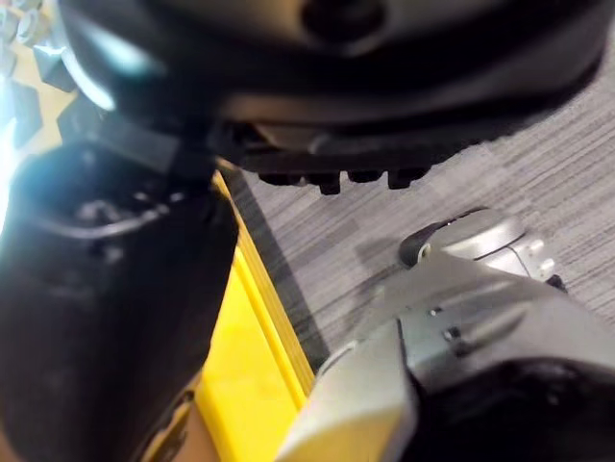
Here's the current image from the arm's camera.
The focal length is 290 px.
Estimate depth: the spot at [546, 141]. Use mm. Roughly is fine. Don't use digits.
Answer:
five hundred forty-five millimetres
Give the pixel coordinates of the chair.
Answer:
not visible
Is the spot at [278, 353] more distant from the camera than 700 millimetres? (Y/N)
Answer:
N
